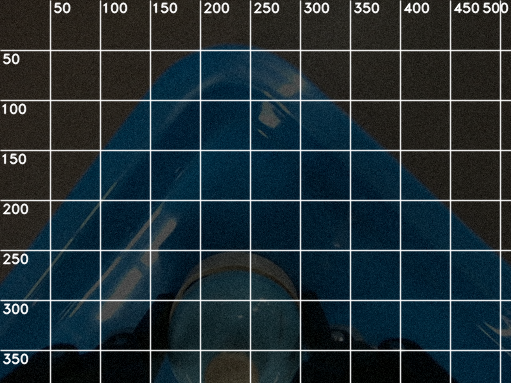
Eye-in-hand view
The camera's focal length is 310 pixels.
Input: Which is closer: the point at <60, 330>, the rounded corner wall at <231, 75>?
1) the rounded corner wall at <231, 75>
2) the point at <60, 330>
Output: 1
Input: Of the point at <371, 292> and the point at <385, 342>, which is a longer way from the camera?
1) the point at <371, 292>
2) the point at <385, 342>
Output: 1
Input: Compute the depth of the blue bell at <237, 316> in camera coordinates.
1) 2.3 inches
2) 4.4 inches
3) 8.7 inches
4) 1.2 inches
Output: 2
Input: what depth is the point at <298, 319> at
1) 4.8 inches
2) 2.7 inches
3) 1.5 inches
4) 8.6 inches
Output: 1
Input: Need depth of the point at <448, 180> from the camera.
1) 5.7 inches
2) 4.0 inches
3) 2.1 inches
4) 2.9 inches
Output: 1
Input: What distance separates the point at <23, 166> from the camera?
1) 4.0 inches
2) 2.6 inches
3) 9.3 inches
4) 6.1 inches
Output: 4
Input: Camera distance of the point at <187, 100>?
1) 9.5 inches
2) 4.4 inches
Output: 2
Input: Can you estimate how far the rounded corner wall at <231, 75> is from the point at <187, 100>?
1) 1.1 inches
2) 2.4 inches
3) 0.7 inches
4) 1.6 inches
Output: 3
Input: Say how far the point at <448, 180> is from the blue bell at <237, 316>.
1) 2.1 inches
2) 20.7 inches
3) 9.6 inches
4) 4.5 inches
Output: 4
